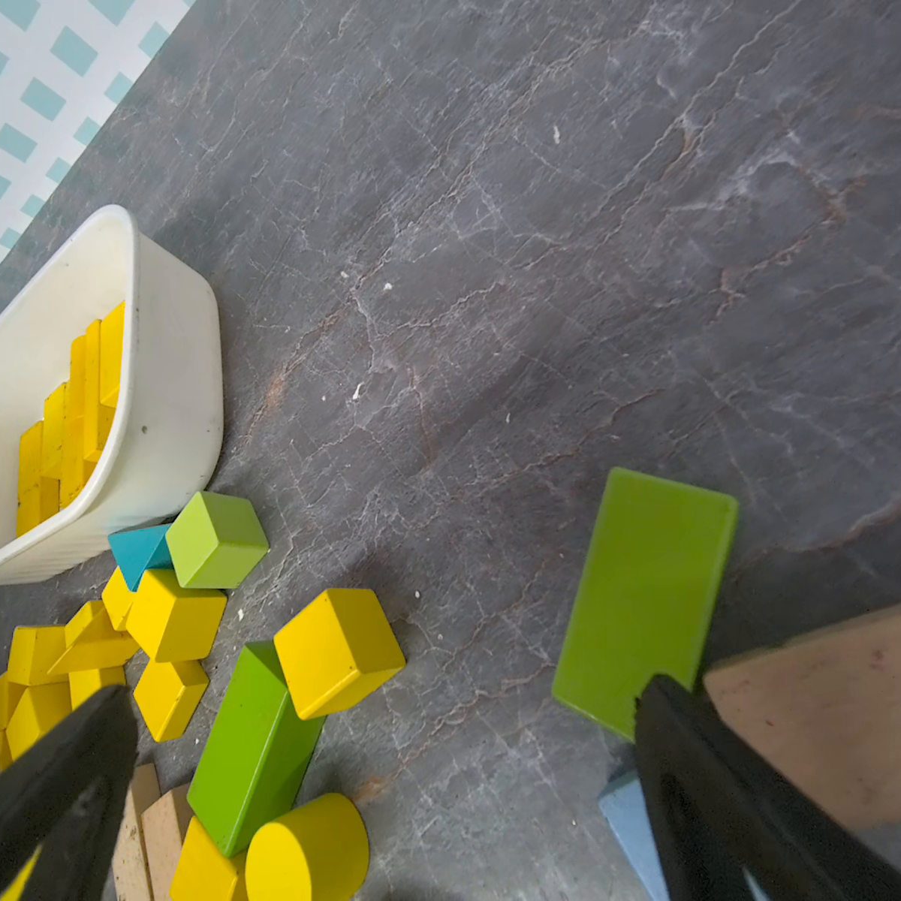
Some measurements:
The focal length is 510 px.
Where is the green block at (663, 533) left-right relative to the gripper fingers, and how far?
6.8 centimetres to the right.
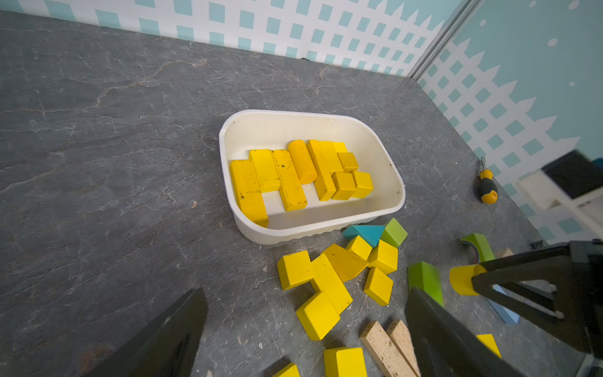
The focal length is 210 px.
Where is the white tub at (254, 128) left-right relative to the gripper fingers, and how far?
6.9 centimetres to the left.
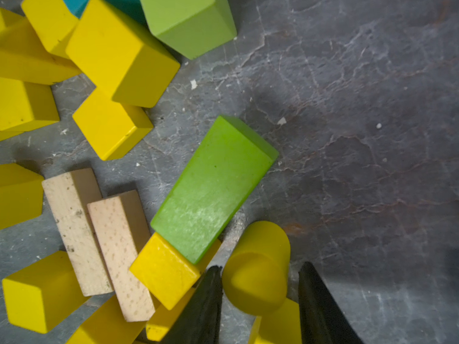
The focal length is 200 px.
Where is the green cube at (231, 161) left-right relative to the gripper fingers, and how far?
1.2 centimetres to the left.
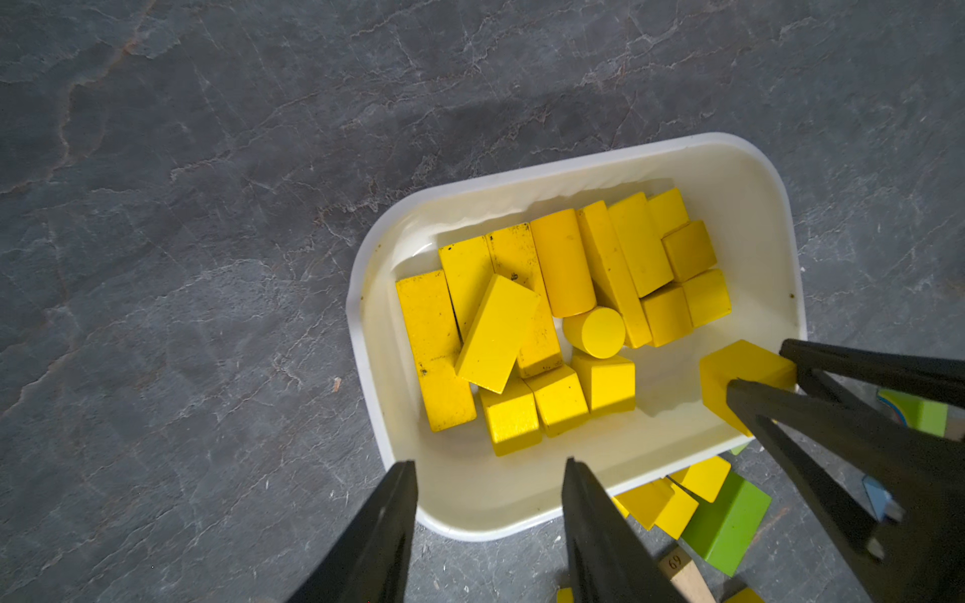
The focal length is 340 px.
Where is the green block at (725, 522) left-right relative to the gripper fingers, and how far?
16.8 centimetres to the right.
